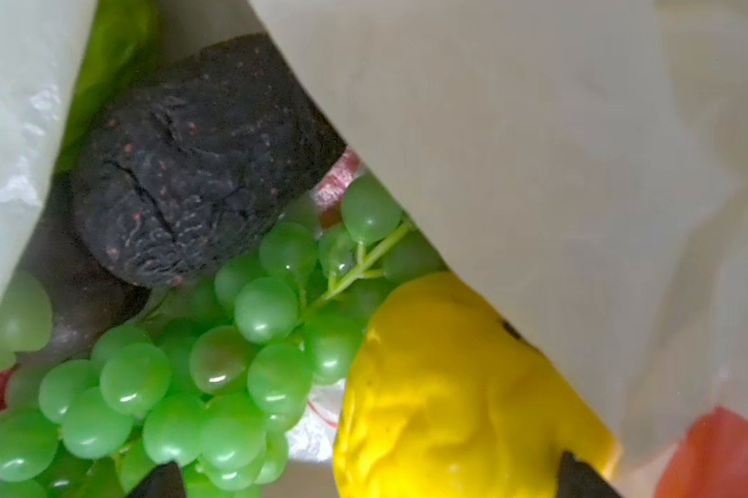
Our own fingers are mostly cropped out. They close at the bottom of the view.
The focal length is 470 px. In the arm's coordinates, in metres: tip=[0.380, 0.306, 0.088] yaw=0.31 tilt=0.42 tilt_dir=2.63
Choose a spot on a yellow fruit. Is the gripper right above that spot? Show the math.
Yellow fruit: pixel (464, 417)
Where the gripper would land: (380, 438)
Gap right in the picture ~ 0.019 m
Gap up in the picture ~ 0.007 m
Picture right, in the arm's axes = (cos(yaw), sin(yaw)) = (cos(0.31), sin(0.31)) = (0.952, 0.305)
Picture up, in the arm's axes = (-sin(yaw), cos(yaw)) = (-0.305, 0.952)
Move = gap right * picture right + gap up * picture up = 0.019 * (0.952, 0.305) + 0.007 * (-0.305, 0.952) = (0.016, 0.012) m
New position = tip + move = (0.380, 0.306) + (0.016, 0.012) = (0.396, 0.318) m
Distance to move = sqrt(0.016**2 + 0.012**2) = 0.02000 m
Lined up (within 0.02 m)? 0.02000 >= 0.02, so no
